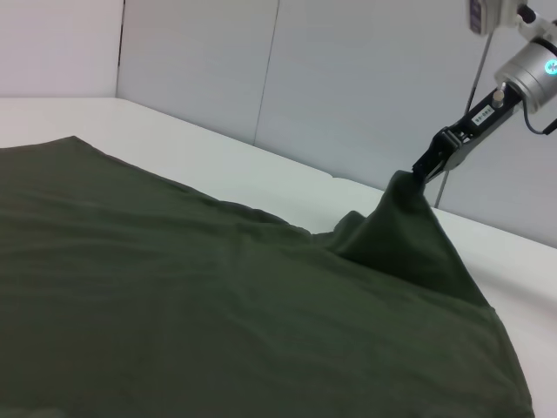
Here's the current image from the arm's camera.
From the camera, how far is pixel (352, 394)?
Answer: 375 millimeters
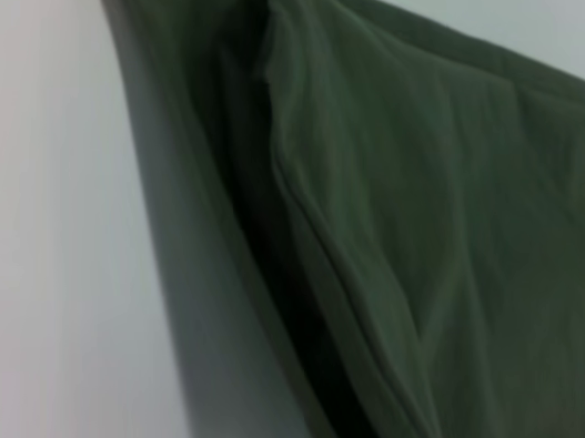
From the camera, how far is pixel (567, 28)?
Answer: 465 millimeters
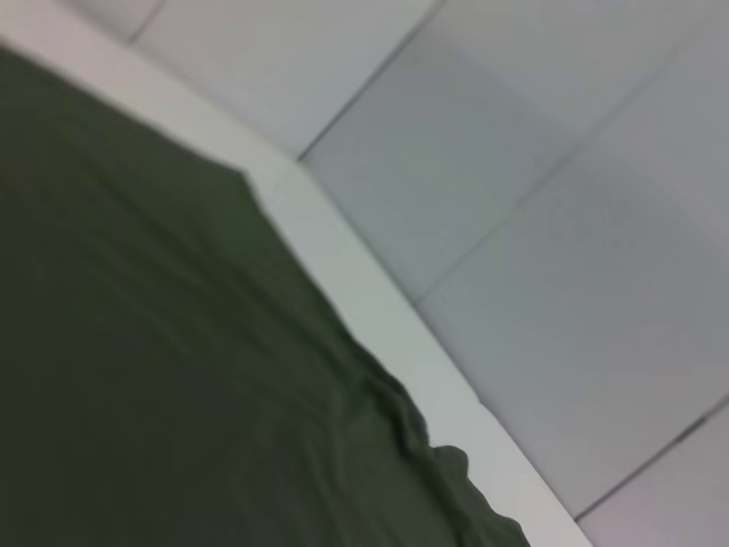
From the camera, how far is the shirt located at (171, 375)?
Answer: 393 millimeters
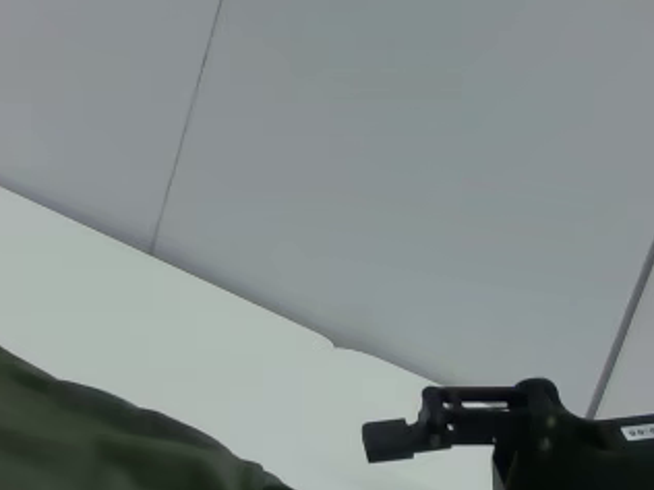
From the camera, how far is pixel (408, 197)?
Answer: 917 millimeters
